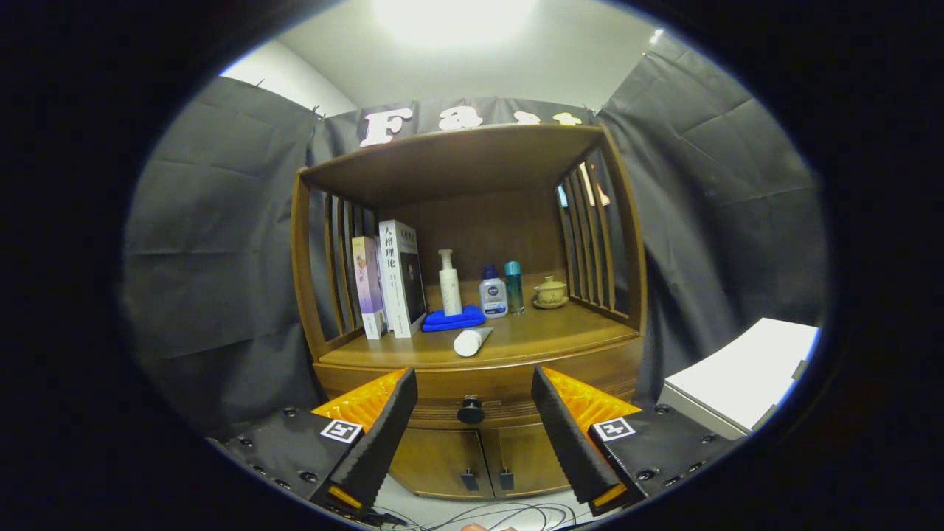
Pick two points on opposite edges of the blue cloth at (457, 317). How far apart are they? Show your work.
True size ~ 12.7 cm
Endpoints: (425, 322), (483, 314)
Size in the image = sqrt((483 - 425)**2 + (322 - 314)**2) = 59 px
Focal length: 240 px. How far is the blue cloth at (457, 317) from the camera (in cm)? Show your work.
Distance = focal length * true size / size in the image = 240 * 12.7 / 59 = 51.7 cm
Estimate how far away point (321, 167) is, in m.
0.32
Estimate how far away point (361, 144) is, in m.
0.95
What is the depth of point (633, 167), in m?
0.98
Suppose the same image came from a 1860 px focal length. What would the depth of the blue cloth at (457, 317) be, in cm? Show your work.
Distance = focal length * true size / size in the image = 1860 * 12.7 / 59 = 400.4 cm
